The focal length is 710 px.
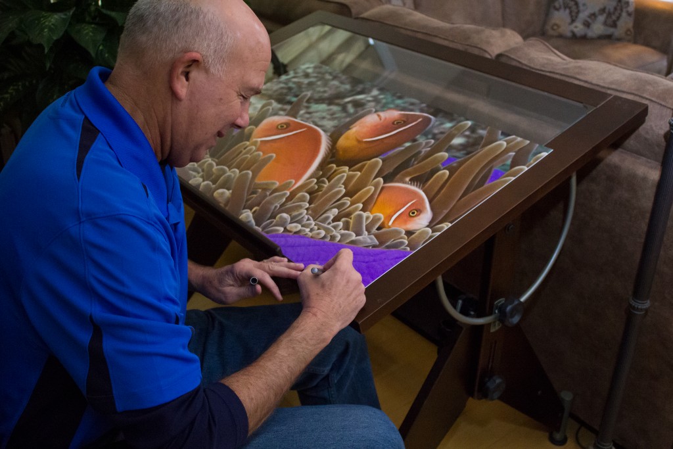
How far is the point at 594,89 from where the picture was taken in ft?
5.23

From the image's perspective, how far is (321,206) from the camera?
4.73 ft

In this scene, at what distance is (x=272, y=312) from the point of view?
1521 millimetres

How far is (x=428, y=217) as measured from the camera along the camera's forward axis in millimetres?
1335

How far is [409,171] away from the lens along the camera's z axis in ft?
4.90

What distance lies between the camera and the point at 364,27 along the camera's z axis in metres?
2.10

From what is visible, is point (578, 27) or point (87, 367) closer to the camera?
point (87, 367)

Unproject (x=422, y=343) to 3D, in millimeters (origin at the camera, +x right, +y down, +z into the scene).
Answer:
(275, 379, 2260)

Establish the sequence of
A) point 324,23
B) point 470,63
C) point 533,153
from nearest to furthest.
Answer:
point 533,153, point 470,63, point 324,23

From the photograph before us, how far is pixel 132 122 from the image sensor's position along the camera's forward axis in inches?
42.6

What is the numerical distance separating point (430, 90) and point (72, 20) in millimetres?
1093

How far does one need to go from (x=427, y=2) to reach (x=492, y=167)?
4.04ft

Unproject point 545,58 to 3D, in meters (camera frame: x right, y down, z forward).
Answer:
(0.53, -0.42, 1.82)

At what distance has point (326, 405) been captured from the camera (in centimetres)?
126

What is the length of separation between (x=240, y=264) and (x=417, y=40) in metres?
0.94

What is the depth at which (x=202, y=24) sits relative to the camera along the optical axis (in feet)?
3.49

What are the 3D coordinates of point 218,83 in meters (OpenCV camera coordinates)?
(-0.18, -0.22, 1.09)

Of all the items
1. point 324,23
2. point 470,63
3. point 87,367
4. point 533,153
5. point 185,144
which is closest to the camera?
point 87,367

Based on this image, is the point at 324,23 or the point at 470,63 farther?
the point at 324,23

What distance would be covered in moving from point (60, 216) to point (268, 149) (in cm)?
78

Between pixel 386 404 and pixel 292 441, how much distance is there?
904mm

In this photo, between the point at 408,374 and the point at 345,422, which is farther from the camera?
the point at 408,374

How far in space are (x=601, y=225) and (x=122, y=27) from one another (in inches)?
58.1
